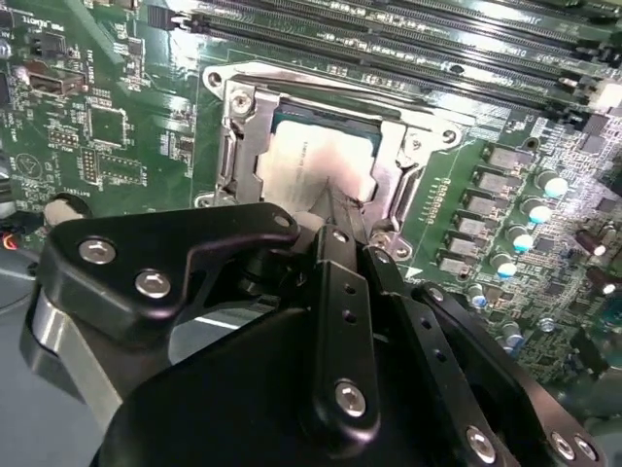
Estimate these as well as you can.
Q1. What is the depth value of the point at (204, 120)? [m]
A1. Approx. 0.160 meters

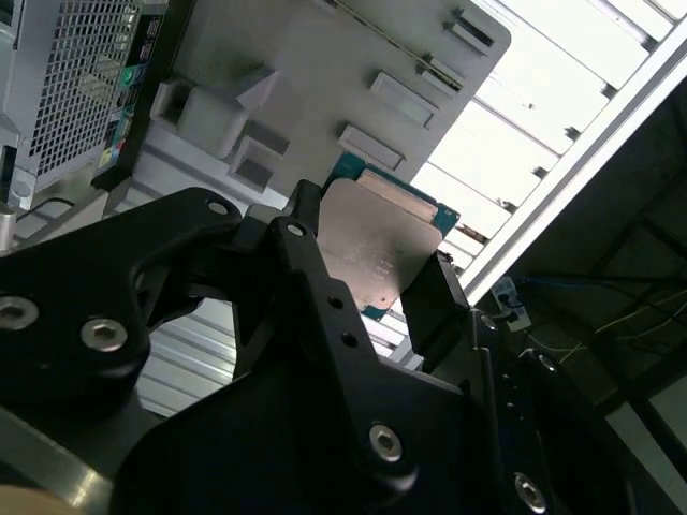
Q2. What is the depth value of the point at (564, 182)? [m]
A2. Approx. 0.378 meters

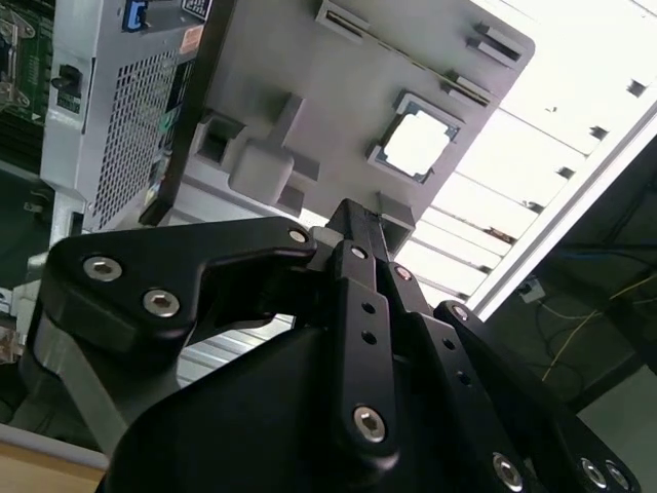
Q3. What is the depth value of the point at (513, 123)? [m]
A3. Approx. 0.341 meters

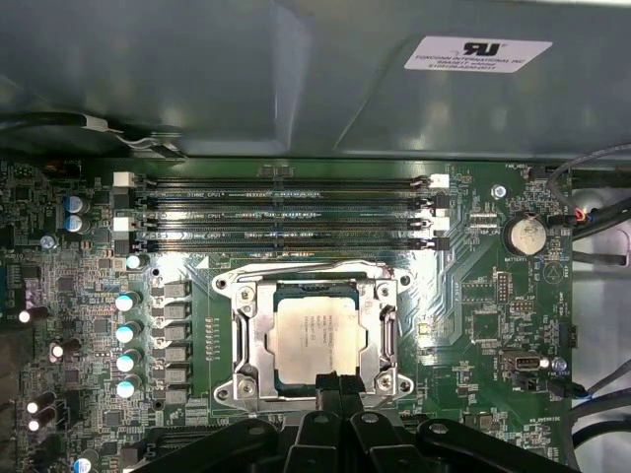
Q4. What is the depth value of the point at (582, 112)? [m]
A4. Approx. 0.137 meters

